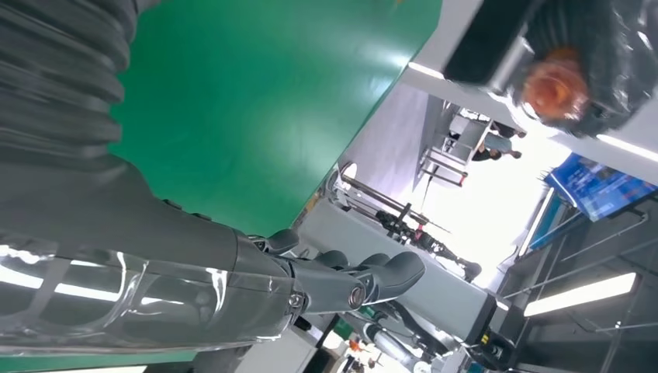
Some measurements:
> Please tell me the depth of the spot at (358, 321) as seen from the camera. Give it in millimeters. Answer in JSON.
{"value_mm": 1549}
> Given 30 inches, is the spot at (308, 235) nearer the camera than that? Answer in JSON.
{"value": false}
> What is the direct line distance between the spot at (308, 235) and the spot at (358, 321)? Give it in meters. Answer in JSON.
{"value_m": 0.476}
